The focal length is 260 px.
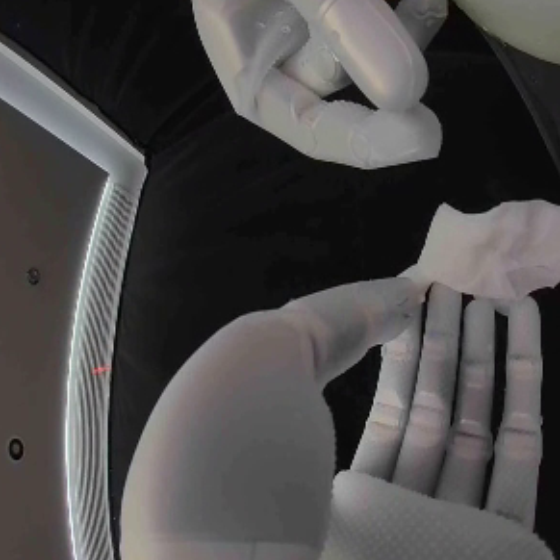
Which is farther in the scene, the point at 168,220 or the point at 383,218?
the point at 168,220

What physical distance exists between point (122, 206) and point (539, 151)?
5.872ft

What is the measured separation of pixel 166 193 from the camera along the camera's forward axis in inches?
50.11

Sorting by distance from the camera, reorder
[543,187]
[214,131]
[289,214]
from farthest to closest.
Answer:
[214,131]
[289,214]
[543,187]

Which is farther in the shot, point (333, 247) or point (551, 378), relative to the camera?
point (333, 247)

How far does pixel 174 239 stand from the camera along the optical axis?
1120mm

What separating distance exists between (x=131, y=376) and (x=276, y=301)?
0.818 metres

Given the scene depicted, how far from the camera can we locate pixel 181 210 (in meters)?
1.143

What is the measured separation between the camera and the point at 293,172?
83.8 cm

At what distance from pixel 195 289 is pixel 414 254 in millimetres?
740

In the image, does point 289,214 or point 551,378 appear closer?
point 551,378

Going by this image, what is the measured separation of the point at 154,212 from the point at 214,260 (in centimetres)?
59.6

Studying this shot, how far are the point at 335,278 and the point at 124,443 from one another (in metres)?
1.143

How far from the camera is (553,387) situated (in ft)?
1.023

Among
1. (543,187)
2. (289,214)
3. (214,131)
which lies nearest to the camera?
(543,187)

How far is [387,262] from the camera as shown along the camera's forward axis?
59.9 cm

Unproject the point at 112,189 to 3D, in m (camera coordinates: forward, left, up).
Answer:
(1.319, 0.929, 0.434)

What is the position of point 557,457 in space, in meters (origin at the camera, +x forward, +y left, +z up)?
(0.265, -0.551, -0.255)

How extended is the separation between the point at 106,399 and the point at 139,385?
285mm

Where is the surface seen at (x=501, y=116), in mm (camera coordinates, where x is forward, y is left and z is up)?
(530, -585, 418)

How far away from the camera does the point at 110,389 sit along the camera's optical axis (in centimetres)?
115.0

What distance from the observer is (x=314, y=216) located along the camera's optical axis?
0.748 meters

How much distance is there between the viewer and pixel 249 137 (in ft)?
3.342
